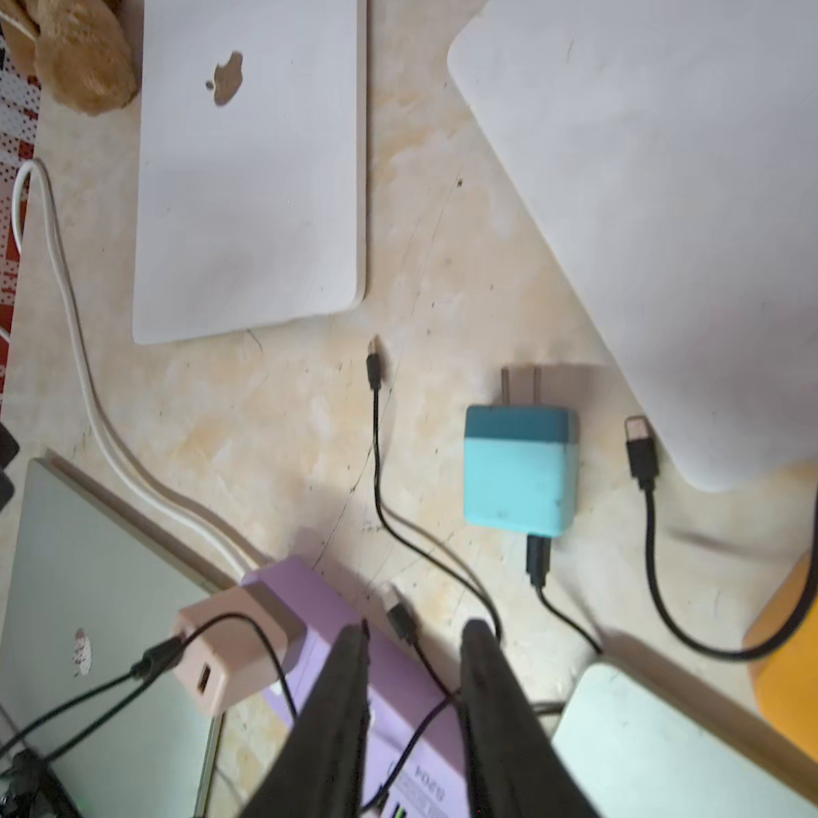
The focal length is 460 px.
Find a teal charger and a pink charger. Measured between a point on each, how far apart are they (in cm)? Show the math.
Teal charger: at (521, 467), depth ≈ 17.5 cm
Pink charger: at (232, 645), depth ≈ 19.1 cm
Difference across the image ≈ 13.6 cm
Depth difference = 19.1 − 17.5 = 1.6 cm
Total distance = √(difference across the image² + depth difference²) = √(13.6² + 1.6²) = 13.7 cm
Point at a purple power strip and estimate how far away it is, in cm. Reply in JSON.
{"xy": [317, 602], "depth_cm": 23.3}
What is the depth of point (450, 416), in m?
0.220
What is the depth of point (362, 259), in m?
0.242
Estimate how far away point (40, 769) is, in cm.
40.2
